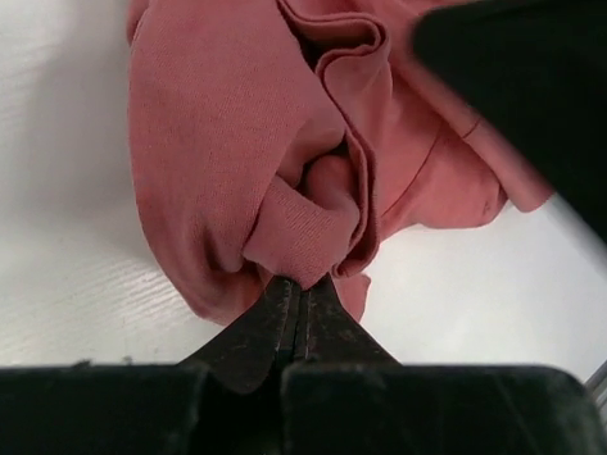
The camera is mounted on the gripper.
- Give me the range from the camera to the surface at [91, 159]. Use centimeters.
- About 22.0 cm
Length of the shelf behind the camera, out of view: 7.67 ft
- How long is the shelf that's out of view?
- 7.67 ft
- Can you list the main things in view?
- Reddish cloth, black gripper, pale surface
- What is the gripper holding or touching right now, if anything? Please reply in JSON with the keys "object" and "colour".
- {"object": "fabric", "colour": "brick red"}
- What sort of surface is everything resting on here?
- It's a plain, pale, whitish surface.
